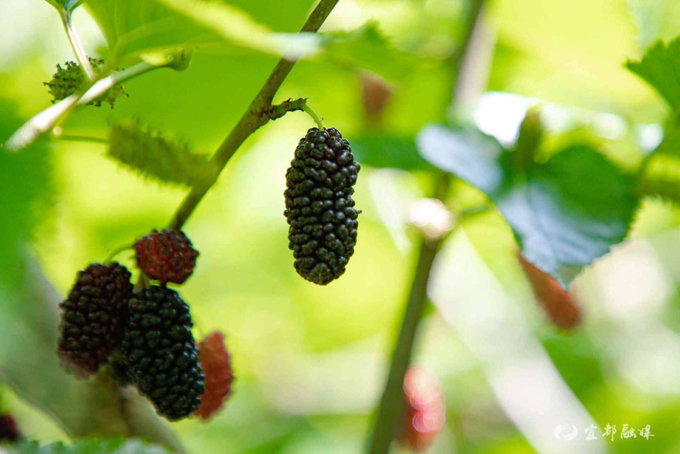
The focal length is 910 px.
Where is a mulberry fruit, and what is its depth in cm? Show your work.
Pixel: (322, 205)
Opposite edges: (320, 284), (324, 128)
Apparent span = √((324 − 320)² + (284 − 128)²) = 156 px
Physical span ≈ 2.4 cm
Distance from the camera = focal length × physical span / apparent span = 910 × 2.4 / 156 = 14.0 cm
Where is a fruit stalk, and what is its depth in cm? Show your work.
Pixel: (77, 45)
Opposite edges: (62, 9), (92, 81)
Apparent span = √((92 − 62)² + (81 − 9)²) = 78 px
Physical span ≈ 1.2 cm
Distance from the camera = focal length × physical span / apparent span = 910 × 1.2 / 78 = 14.0 cm
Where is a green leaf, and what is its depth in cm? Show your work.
Pixel: (544, 197)
Opposite edges: (419, 135), (623, 237)
Apparent span = √((623 − 419)² + (237 − 135)²) = 228 px
Physical span ≈ 4.9 cm
Distance from the camera = focal length × physical span / apparent span = 910 × 4.9 / 228 = 19.6 cm
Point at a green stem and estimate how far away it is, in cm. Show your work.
Pixel: (71, 107)
Opposite edges: (5, 145), (169, 63)
Apparent span = √((169 − 5)² + (145 − 63)²) = 183 px
Physical span ≈ 2.9 cm
Distance from the camera = focal length × physical span / apparent span = 910 × 2.9 / 183 = 14.4 cm
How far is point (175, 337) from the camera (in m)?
0.155
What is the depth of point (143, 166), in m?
0.149
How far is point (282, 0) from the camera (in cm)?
17.4
